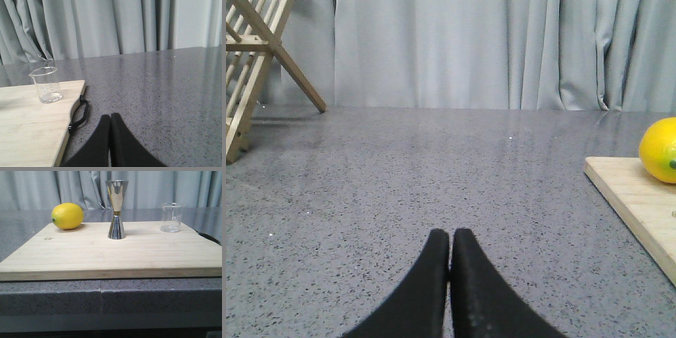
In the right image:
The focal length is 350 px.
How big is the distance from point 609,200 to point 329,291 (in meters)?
0.27

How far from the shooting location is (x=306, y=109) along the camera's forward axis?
71.8cm

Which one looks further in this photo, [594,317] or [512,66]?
[512,66]

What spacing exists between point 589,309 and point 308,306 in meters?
0.18

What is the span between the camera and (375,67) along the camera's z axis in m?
0.72

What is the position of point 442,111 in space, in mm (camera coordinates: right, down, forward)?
(-19, -92, 722)

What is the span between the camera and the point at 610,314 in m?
0.22

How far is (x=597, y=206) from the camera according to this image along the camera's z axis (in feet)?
1.13

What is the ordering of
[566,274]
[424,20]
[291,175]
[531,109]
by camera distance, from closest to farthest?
[566,274] < [291,175] < [424,20] < [531,109]

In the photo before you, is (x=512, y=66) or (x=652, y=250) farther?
(x=512, y=66)

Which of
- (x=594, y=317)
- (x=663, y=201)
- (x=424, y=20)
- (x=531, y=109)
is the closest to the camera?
(x=594, y=317)

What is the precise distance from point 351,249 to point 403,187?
115mm

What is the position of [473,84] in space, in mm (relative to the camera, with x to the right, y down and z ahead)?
(47, -147, 727)

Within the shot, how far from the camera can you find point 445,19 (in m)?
0.69

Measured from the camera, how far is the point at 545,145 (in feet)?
1.71

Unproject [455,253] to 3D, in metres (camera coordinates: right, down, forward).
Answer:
(0.001, 0.028, 0.098)

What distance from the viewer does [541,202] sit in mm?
352

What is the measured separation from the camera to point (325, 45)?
27.80 inches

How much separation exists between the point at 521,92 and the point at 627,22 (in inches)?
8.99

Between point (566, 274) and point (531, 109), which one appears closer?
point (566, 274)

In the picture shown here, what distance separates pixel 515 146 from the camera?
51.7 cm

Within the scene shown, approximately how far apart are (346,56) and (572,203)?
1.816ft

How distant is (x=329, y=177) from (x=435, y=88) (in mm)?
387
